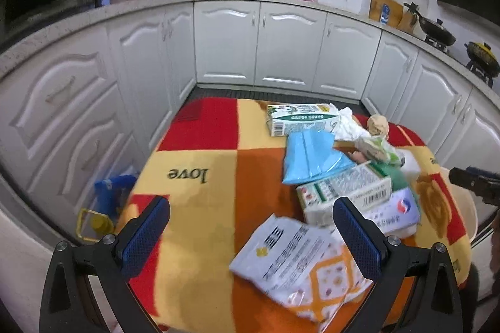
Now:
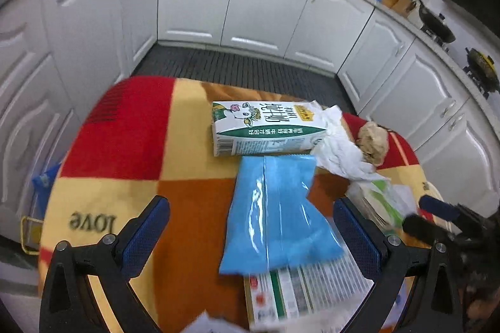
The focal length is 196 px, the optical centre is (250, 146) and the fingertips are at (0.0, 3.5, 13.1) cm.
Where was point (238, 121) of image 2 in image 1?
[285, 112]
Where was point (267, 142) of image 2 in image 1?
[303, 124]
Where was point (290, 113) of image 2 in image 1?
[315, 108]
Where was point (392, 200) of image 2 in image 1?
[389, 148]
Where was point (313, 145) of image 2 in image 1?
[332, 128]
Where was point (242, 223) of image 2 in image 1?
[293, 160]
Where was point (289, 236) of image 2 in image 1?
[322, 164]
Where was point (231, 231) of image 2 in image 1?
[287, 166]
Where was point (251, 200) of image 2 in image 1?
[297, 150]
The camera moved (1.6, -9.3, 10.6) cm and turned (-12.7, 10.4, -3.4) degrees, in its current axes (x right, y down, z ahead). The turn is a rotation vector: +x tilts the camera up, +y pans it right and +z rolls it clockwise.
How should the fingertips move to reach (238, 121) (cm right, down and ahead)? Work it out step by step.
In image 1: (285, 112)
Lens distortion: small
With the camera's turn undone = (285, 112) rotated by (12.7, -10.4, 3.4) degrees = (253, 67)
Disparity in y = 67 - 121 = -54 px
Pixels from centre = 67 - 146 = -79 px
Depth = (focal length * move down - pixels from centre * move ahead) / disparity = (196 * (-9.3) - (-79) * 10.6) / (-54) = (-1822.8 - (-837.4)) / (-54) = -985.4 / (-54) = 18.2 cm
Right of the camera = (x - centre x) * depth / focal length = (238 - 250) * 18.2 / 196 = -1.1 cm
Down from the camera = (y - centre y) * depth / focal length = (121 - 146) * 18.2 / 196 = -2.3 cm
Offset = (right, down, depth) - fingertips = (-1.1, -2.3, 18.2) - (0.0, 3.5, 13.1) = (-1.1, -5.8, 5.1) cm
Would the fingertips close on that exact spot? no
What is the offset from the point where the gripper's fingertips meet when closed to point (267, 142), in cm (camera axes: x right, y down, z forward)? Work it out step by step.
In image 1: (303, 124)
Lens distortion: small
With the camera's turn undone = (303, 124) rotated by (12.7, -10.4, 3.4) degrees = (270, 82)
Disparity in y = 82 - 142 = -60 px
Pixels from centre = 82 - 146 = -64 px
Depth = (focal length * move down - pixels from centre * move ahead) / disparity = (196 * (-9.3) - (-64) * 10.6) / (-60) = (-1822.8 - (-678.4)) / (-60) = -1144.4 / (-60) = 19.1 cm
Right of the camera = (x - centre x) * depth / focal length = (267 - 250) * 19.1 / 196 = 1.7 cm
Down from the camera = (y - centre y) * depth / focal length = (142 - 146) * 19.1 / 196 = -0.4 cm
Offset = (right, down, depth) - fingertips = (1.7, -0.4, 19.1) - (0.0, 3.5, 13.1) = (1.7, -3.9, 6.0) cm
Would the fingertips close on that exact spot? no
